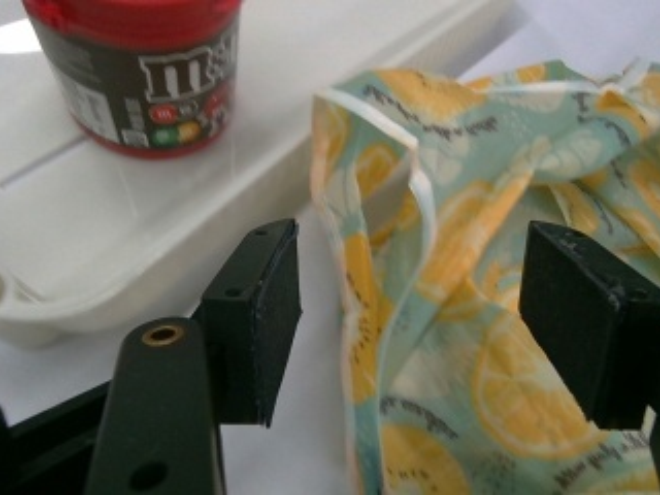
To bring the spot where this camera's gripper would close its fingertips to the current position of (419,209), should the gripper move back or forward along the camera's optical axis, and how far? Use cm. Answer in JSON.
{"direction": "forward", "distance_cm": 2.5}

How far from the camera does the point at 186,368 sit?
6.5 cm

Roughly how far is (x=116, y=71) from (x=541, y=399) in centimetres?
16.8

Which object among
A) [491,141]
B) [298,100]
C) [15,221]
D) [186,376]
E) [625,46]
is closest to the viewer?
[186,376]

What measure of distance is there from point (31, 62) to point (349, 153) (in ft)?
0.486

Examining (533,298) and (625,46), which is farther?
(625,46)

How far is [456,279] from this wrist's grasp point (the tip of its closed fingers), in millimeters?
36

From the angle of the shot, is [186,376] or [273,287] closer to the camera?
[186,376]

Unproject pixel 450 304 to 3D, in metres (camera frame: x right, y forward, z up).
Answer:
(0.041, 0.149, -0.019)

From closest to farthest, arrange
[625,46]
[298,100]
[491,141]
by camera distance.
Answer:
1. [491,141]
2. [298,100]
3. [625,46]

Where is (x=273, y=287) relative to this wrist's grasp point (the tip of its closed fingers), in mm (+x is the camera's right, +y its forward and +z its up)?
(-29, -27, -5)

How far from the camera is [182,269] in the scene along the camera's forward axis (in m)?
0.162

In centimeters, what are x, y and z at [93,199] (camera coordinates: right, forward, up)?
(-8.9, 17.8, 1.8)

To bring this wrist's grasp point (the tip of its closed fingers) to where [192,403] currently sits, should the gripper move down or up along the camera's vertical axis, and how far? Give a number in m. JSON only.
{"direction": "down", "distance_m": 0.018}

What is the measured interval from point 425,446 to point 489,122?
0.112 metres

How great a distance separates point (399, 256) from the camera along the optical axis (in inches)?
5.66

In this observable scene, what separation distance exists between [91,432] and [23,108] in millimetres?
168

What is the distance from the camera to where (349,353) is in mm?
128

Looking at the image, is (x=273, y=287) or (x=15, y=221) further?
(x=15, y=221)

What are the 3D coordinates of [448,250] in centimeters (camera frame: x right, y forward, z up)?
(3.8, 14.1, -0.1)

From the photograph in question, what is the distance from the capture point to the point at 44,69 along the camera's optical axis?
0.644ft

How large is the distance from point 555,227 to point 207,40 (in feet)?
0.383

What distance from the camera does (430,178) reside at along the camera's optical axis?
13.6 centimetres

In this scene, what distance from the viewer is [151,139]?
17.4 centimetres

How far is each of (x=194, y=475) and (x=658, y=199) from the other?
24.5 centimetres

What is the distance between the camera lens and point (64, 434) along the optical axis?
0.222 ft

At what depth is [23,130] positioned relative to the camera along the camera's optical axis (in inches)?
7.23
